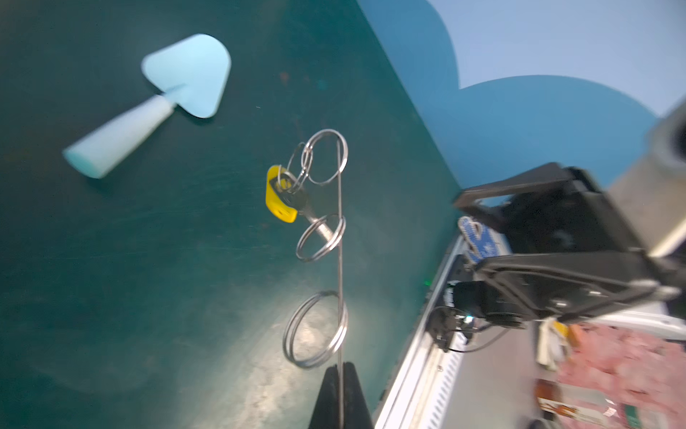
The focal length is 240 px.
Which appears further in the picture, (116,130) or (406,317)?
(406,317)

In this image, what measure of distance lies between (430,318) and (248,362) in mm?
327

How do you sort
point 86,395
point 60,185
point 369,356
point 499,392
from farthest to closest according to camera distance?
point 499,392
point 369,356
point 60,185
point 86,395

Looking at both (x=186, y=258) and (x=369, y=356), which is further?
(x=369, y=356)

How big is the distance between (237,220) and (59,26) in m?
0.22

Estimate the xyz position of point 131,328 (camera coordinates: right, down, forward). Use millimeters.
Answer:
(-188, 94, 201)

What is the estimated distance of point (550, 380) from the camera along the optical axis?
678 millimetres

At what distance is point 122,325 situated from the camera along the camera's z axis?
7.81 inches

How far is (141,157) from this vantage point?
0.24 m

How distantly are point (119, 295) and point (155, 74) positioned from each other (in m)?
0.21

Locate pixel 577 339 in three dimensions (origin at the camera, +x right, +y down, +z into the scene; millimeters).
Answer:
(765, 379, 767)

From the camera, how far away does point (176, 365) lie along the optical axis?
0.692ft

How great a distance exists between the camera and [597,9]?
42.5 cm

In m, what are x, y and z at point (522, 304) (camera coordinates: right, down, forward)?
(0.130, 0.061, 0.172)

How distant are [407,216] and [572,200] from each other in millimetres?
297

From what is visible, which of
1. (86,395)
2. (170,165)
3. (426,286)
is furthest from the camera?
(426,286)

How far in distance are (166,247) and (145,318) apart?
0.207ft

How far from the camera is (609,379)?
66.8cm

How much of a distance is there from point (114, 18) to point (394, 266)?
1.485 feet

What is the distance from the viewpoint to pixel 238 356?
24.3 cm

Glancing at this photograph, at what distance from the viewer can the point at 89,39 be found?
24.6 cm

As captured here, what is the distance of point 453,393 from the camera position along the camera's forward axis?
427 millimetres

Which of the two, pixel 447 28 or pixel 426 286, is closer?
pixel 426 286
